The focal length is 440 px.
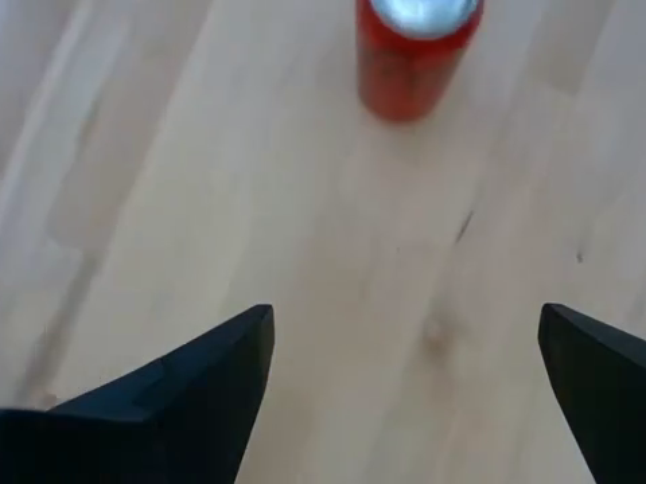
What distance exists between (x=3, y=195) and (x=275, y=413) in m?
0.258

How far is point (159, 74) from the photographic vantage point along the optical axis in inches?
13.24

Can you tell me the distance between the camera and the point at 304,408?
318 mm

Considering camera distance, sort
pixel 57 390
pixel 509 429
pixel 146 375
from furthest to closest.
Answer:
pixel 57 390 > pixel 509 429 > pixel 146 375

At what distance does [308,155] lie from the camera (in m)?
0.325

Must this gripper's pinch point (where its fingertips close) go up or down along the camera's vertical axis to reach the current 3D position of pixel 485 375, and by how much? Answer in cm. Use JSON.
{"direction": "down", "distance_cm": 7.8}

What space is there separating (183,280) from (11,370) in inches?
5.62

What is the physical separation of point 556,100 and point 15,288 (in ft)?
1.395

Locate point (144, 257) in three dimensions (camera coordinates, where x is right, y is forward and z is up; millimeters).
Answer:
(-130, 332, -11)

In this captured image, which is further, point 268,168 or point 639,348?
point 268,168

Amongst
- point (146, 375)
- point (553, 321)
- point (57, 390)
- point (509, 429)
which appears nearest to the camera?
point (146, 375)

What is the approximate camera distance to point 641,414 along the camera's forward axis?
6.7 cm

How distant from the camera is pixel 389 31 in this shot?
0.204m

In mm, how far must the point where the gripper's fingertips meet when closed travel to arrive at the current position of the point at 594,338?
44

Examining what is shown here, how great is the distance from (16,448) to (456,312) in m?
0.300

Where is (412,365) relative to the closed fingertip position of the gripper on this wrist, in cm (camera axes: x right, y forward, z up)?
(4.6, 20.5, -7.0)

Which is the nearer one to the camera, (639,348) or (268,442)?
(639,348)

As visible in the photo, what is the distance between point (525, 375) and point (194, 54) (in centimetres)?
34.2

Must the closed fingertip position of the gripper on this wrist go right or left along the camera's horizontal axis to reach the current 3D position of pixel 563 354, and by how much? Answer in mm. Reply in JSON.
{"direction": "right", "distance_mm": 32}

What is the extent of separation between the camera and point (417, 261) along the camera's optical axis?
0.315 meters

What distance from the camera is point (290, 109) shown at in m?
0.327

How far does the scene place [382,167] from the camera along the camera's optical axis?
0.320 m

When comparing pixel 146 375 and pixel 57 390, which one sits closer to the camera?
pixel 146 375

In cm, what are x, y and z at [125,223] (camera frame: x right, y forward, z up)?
(-14.4, 33.4, 1.3)

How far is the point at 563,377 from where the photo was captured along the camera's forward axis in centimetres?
9.1

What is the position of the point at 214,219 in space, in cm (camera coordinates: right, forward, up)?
(-7.9, 32.9, 1.6)

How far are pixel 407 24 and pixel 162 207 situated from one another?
8.62 inches
